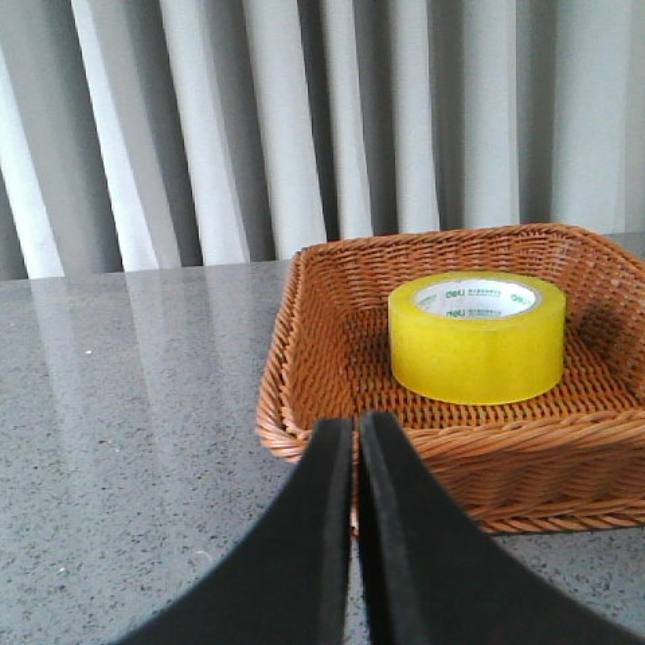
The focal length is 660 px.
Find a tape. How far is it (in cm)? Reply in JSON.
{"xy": [476, 335], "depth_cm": 37.6}
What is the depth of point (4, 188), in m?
0.785
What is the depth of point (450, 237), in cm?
56.1
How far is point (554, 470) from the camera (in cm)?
27.9
